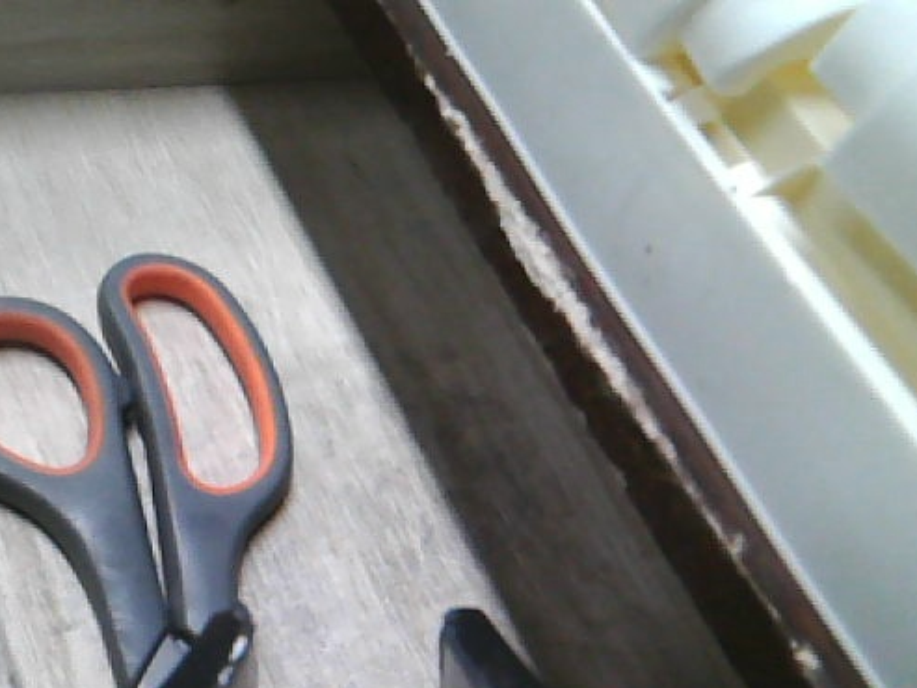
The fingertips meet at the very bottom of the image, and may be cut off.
**Estimate the gripper-frame move that brings the fingertips to the scissors.
1) right 5.0 centimeters, then up 0.1 centimeters, then forward 8.2 centimeters 2) left 5.0 centimeters, then up 0.1 centimeters, then forward 8.2 centimeters**
2)

